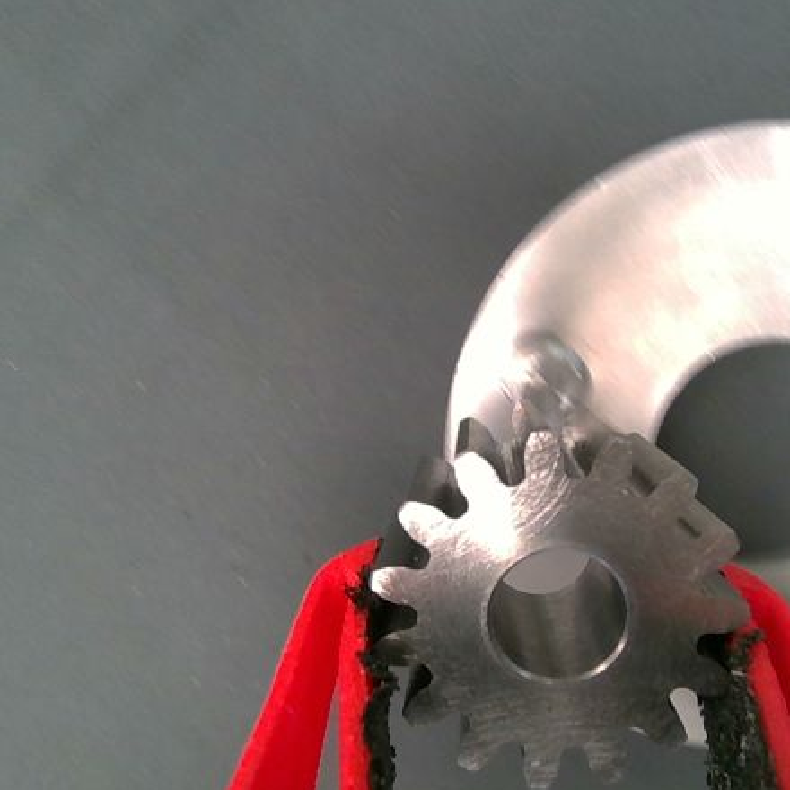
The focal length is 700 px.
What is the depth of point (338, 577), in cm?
8.2
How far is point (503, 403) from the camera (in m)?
0.140
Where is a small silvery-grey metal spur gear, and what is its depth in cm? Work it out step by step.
Position in the image: (577, 665)
Endpoints: (376, 590), (735, 626)
Apparent span = sqrt((735 - 376)**2 + (626 - 590)**2) = 361 px
Actual span ~ 3.9 cm
Distance from the camera = focal length * actual span / apparent span = 700 * 3.9 / 361 = 7.6 cm
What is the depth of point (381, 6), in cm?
13.6
